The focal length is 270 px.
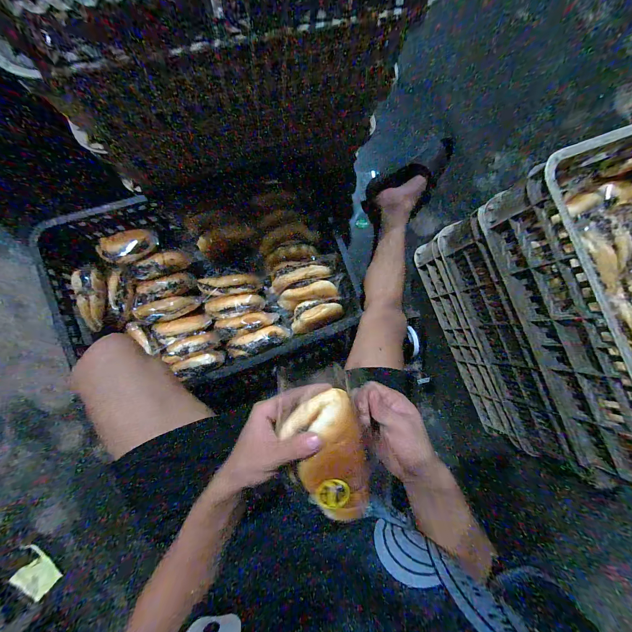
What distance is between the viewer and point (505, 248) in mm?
528

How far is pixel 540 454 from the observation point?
612 mm

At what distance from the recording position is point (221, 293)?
622 mm

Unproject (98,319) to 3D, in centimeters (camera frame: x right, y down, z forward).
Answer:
(-47.5, 0.8, 58.1)

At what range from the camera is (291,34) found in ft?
1.262

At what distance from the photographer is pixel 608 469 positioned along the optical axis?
482 mm

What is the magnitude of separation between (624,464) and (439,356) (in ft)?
1.391

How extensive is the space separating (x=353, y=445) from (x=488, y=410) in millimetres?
657

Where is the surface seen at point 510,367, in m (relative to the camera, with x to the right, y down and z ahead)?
(0.445, 0.117, 0.609)

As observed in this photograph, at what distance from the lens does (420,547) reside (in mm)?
268

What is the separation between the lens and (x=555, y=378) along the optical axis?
51.2 centimetres

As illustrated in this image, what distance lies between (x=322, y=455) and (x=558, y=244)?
48.9cm

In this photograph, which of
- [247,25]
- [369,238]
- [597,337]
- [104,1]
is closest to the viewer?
[104,1]

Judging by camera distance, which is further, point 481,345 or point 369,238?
point 369,238

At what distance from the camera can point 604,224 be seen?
495mm

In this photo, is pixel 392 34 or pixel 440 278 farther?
pixel 440 278

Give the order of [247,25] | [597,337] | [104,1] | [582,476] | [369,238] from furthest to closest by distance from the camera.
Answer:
[369,238] > [582,476] > [597,337] > [247,25] > [104,1]

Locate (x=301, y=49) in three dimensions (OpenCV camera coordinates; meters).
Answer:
(-0.023, -0.407, 0.406)

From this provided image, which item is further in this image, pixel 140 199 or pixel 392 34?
pixel 140 199

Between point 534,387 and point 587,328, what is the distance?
0.630 feet

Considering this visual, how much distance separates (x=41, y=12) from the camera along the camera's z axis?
11.25 inches

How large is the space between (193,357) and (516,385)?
741 mm

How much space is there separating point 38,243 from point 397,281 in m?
0.739
